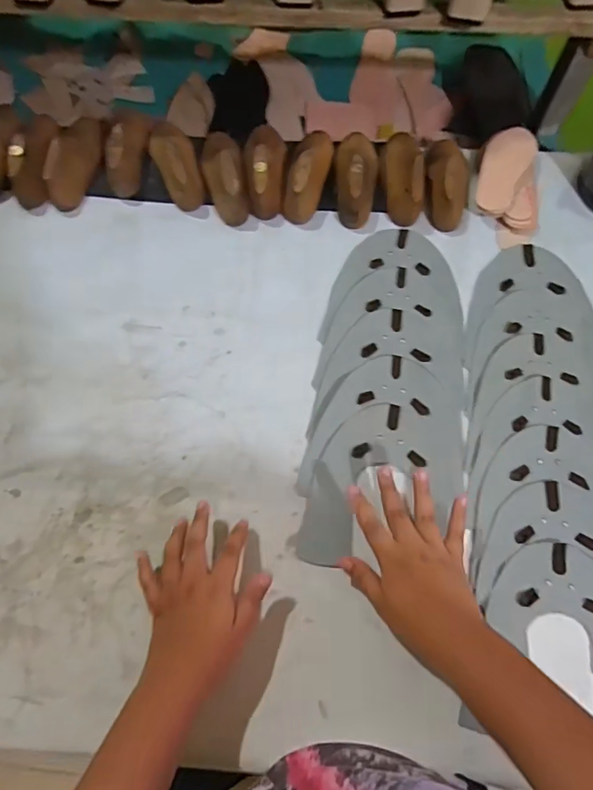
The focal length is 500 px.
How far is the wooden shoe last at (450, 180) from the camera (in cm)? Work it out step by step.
Opposite edges: (447, 139), (447, 232)
Physical size ≈ 11.2 cm
Apparent size = 232 − 139 = 93 px
Distance from the camera = focal length × physical size / apparent size = 500 × 11.2 / 93 = 60.2 cm
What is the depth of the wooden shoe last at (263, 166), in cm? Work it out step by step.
Opposite edges: (267, 124), (258, 218)
Physical size ≈ 11.5 cm
Apparent size = √((267 − 258)² + (218 − 124)²) = 94 px
Distance from the camera = focal length × physical size / apparent size = 500 × 11.5 / 94 = 61.2 cm
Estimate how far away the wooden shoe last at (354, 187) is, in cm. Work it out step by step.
Opposite edges: (356, 133), (356, 229)
Physical size ≈ 11.5 cm
Apparent size = 229 − 133 = 96 px
Distance from the camera = focal length × physical size / apparent size = 500 × 11.5 / 96 = 59.9 cm
